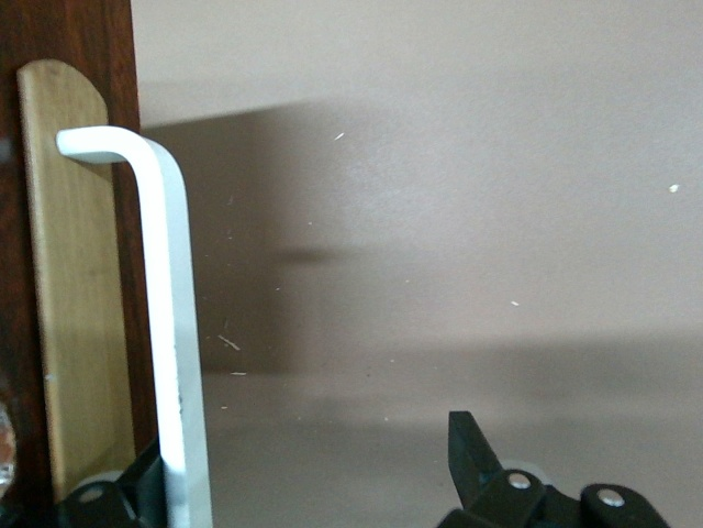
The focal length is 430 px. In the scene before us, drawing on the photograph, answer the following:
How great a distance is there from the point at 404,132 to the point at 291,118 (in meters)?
0.071

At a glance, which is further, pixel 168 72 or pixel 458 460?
pixel 168 72

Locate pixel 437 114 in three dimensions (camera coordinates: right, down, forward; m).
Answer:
(0.048, -0.090, 0.248)

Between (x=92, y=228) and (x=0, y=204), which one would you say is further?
(x=92, y=228)

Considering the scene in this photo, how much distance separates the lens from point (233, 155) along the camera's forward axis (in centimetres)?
27.3

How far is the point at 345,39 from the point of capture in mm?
256

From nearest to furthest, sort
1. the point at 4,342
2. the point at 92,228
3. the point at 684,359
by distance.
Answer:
1. the point at 4,342
2. the point at 92,228
3. the point at 684,359

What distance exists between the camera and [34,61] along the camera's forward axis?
12.2 centimetres

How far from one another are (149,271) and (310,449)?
19.7 cm

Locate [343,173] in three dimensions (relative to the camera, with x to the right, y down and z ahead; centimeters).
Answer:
(-0.7, -5.8, 26.0)

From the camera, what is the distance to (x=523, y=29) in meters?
0.237

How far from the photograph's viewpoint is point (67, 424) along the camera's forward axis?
118mm

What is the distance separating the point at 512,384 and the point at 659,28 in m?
0.208

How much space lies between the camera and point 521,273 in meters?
0.242

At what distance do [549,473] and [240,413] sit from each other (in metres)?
0.193

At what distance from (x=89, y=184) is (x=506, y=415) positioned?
0.771 feet

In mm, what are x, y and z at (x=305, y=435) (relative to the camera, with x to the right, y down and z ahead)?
(-31, 106, 272)

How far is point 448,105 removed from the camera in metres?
0.246

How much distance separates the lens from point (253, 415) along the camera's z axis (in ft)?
0.913

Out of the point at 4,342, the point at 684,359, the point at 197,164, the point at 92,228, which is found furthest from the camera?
the point at 197,164

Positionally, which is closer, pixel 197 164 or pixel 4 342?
pixel 4 342

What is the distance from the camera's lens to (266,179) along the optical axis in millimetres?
270

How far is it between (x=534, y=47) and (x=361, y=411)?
0.770 feet
